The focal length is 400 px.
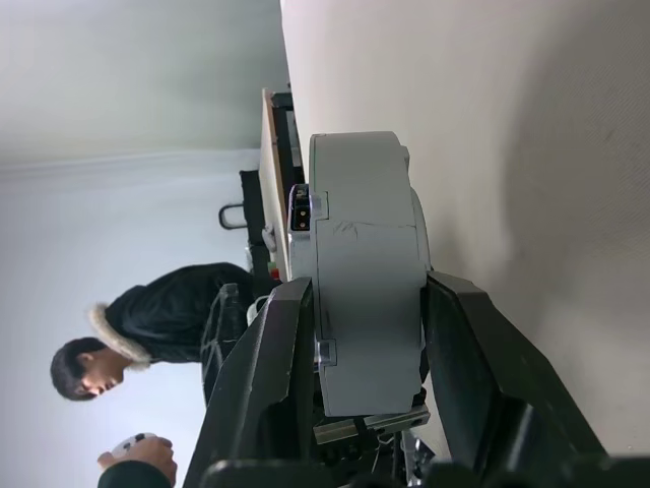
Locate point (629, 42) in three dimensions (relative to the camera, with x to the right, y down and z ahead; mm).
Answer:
(78, -50, 99)

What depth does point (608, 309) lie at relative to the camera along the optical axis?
11.6 centimetres

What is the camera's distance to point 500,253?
0.161 metres

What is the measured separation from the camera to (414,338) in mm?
95

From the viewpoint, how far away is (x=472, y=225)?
7.01 inches

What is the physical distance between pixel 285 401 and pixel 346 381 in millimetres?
45

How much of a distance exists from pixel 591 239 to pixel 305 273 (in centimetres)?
8.8

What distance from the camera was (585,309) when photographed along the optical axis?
0.404 ft

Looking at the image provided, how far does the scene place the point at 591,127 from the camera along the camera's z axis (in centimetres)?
11.2

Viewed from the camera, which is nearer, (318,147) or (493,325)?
(493,325)

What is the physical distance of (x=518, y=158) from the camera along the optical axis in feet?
0.475

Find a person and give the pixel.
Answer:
(168, 321)

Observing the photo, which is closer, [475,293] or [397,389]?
[475,293]

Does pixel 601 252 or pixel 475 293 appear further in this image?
pixel 601 252

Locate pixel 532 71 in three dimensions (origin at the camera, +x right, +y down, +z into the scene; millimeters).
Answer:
(72, -58, 133)

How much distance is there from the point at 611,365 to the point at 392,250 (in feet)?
0.267

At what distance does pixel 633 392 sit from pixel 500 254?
0.064 metres

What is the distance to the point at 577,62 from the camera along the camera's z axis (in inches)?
4.52

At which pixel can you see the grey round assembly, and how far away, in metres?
(364, 270), 0.092 metres
